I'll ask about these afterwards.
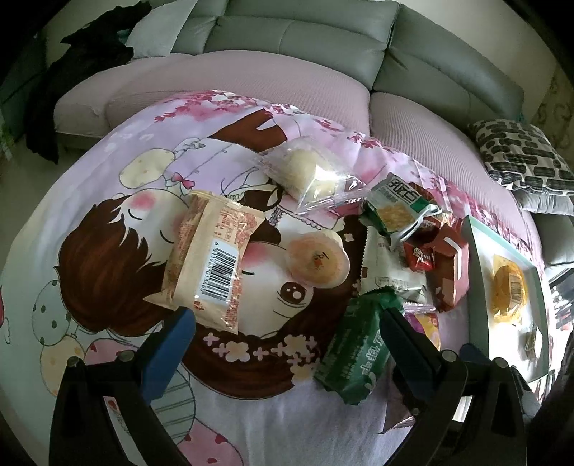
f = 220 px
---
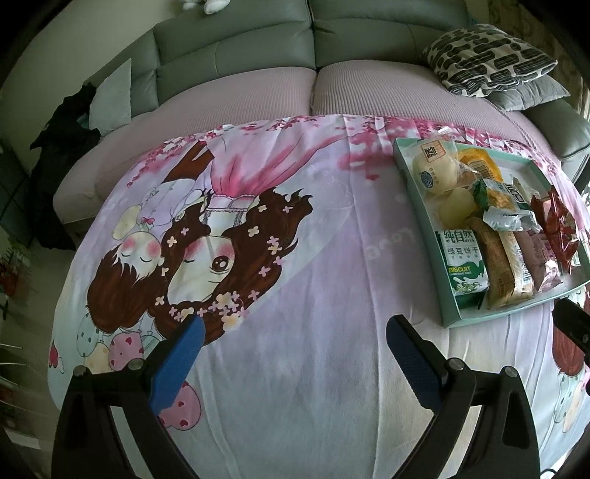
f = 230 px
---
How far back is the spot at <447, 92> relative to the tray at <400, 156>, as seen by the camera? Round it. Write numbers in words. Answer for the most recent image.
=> thirteen centimetres
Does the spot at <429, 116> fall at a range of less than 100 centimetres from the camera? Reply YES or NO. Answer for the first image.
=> YES
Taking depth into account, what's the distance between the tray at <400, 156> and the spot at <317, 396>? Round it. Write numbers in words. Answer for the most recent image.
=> twenty-six centimetres
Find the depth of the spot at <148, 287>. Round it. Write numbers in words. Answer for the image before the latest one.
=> fourteen centimetres
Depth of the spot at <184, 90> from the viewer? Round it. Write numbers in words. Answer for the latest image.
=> seventy-five centimetres
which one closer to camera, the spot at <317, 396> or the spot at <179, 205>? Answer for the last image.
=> the spot at <317, 396>
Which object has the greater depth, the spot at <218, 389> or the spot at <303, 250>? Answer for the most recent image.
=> the spot at <303, 250>
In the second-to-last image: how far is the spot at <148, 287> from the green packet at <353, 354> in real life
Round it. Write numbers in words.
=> fifteen centimetres
